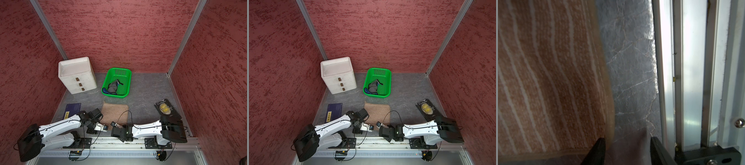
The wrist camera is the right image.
To line the hand up with the cloth at 535,71, how far left or right, and how far up or down in inches?
Answer:
left: 3.0 / up: 2.2
How far back from the lens is the cloth at 535,71 in inches? Number only.
Answer:
3.4
